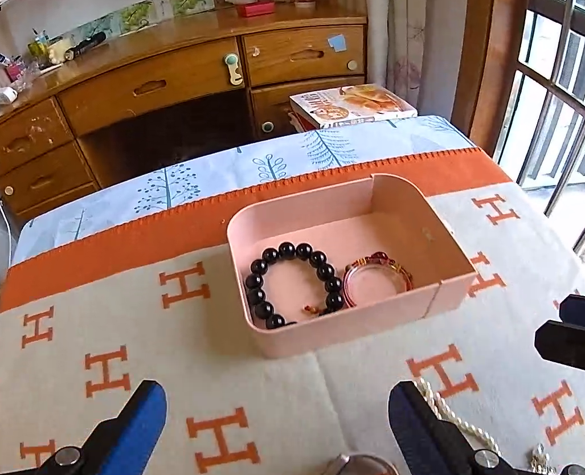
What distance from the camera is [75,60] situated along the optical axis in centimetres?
88.8

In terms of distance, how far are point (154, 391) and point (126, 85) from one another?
2.955ft

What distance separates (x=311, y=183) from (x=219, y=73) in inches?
24.04

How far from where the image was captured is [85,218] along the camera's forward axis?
1.309ft

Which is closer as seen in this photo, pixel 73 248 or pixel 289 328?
pixel 289 328

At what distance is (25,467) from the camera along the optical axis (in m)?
0.187

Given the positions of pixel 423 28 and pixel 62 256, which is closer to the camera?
pixel 62 256

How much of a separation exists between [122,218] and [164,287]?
136 millimetres

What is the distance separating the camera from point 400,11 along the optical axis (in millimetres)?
769

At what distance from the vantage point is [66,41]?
3.058 feet

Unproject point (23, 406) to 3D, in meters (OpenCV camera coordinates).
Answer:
(-0.253, 0.147, 0.227)

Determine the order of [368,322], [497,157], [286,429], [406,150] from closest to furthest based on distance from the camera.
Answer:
[286,429], [368,322], [406,150], [497,157]

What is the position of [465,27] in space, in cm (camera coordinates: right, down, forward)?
(40.9, -51.9, 65.5)

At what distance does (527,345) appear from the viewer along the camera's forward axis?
9.60 inches

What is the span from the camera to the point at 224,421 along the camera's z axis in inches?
8.81

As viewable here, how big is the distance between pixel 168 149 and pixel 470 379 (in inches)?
49.60

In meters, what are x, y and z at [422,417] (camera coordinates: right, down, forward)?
(0.036, 0.047, 0.080)

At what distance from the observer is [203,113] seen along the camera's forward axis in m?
1.122

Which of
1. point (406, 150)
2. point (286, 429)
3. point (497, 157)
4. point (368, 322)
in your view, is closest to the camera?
point (286, 429)

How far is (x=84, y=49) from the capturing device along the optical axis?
37.57 inches

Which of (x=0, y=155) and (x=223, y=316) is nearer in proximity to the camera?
(x=223, y=316)

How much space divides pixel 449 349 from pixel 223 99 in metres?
0.980

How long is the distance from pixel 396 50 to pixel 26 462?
1.118 meters
